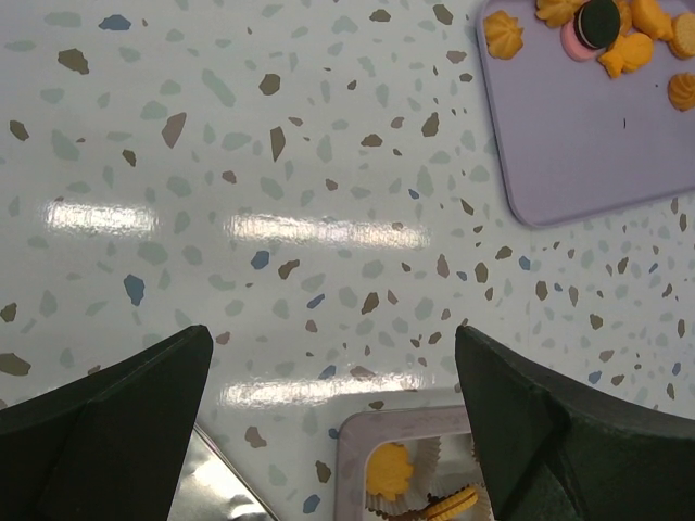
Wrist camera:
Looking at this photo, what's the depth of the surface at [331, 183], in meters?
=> Around 0.339 m.
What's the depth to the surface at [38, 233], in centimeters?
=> Its depth is about 27.3 cm.
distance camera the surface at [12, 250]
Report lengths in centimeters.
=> That's 26.9 cm.
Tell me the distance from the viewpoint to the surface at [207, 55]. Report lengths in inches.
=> I'd say 12.1 in.
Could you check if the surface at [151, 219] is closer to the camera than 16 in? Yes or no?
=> yes
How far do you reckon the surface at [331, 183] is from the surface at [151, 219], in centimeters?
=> It comes to 13.6 cm.
